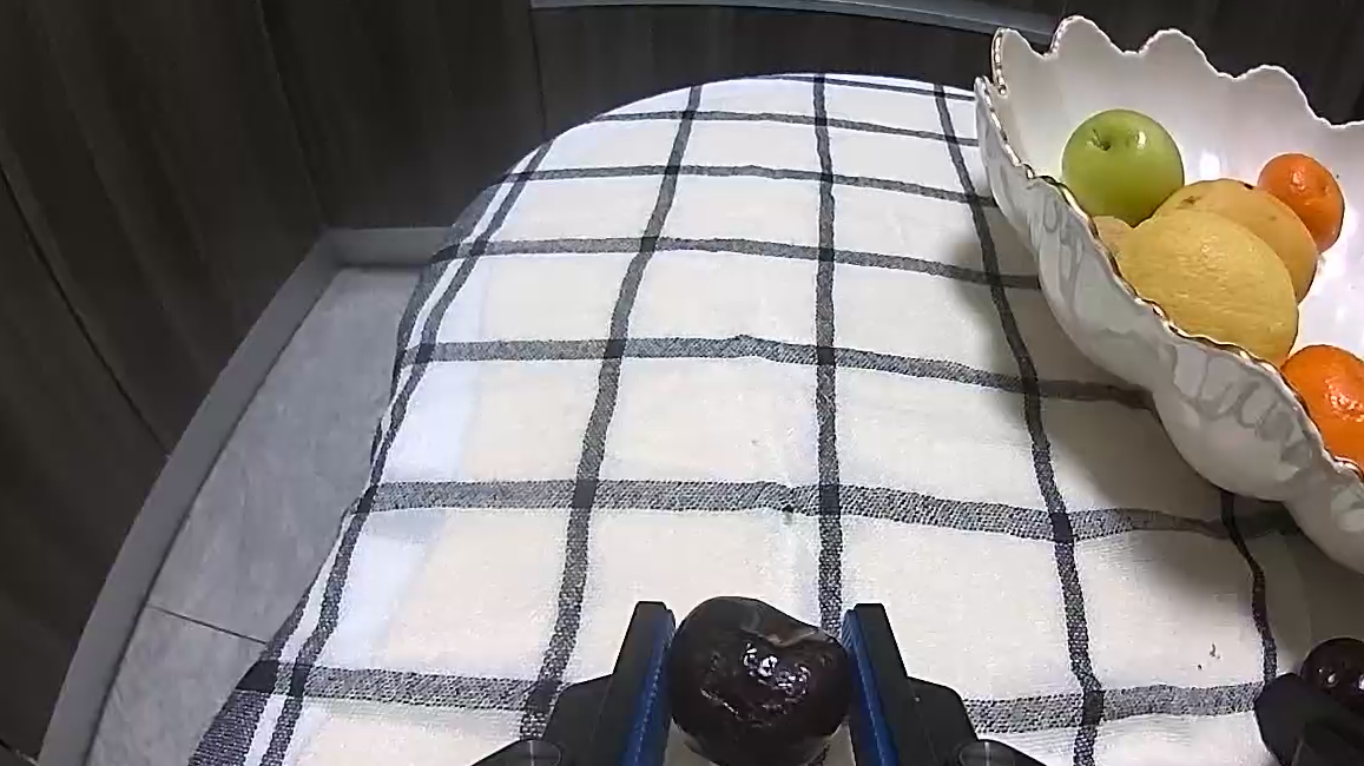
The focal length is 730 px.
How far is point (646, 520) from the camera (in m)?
0.172
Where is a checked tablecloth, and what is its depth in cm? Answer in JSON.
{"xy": [744, 394], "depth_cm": 20.1}
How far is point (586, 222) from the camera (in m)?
0.254
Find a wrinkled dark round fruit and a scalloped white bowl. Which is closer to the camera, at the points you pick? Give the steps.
Wrinkled dark round fruit: at (753, 697), depth ≈ 10.4 cm
Scalloped white bowl: at (1216, 407), depth ≈ 13.7 cm
Depths: 10.4 < 13.7
Closer to the camera: wrinkled dark round fruit
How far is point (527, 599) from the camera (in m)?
0.156
